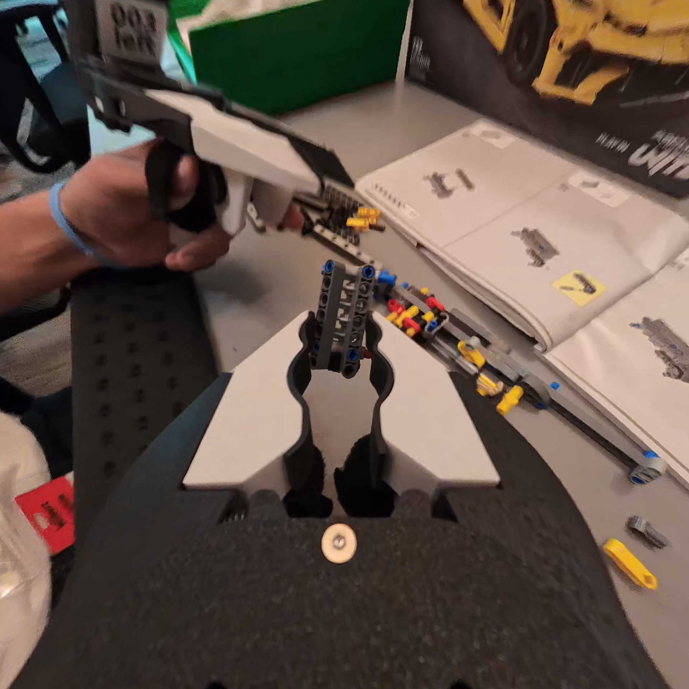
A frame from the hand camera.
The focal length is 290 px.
For this image, determine the depth of the open instruction booklet at (522,223). No need to be exact. Say it as you would aloud.
Two hundred seventy-seven millimetres

How far is the green box at (298,48) from me, looking through this camera? No need to be exact. Say it as you would aloud.
Three hundred forty-eight millimetres

What's the camera depth reading for the spot at pixel (49,30)? No need to be exact. Say it as you would aloud.
Eight hundred seventy-five millimetres

What depth does the camera see the long grey beam assembly at (522,376) at? No need to be exact. Say it as you would aloud.
Two hundred nine millimetres

Could you work out the distance between the open instruction booklet at (522,223) and the spot at pixel (24,78)? No need to be exact. Say it as you would aloud.
One thousand two hundred thirty-five millimetres

Looking at this photo, would you say the spot at pixel (235,269) is nearer to the camera than the spot at pixel (134,583)? (yes/no)
No

Tell me the distance from the viewpoint to the spot at pixel (24,78). No need to be exact. Say it as you would aloud.
Seven hundred forty-three millimetres

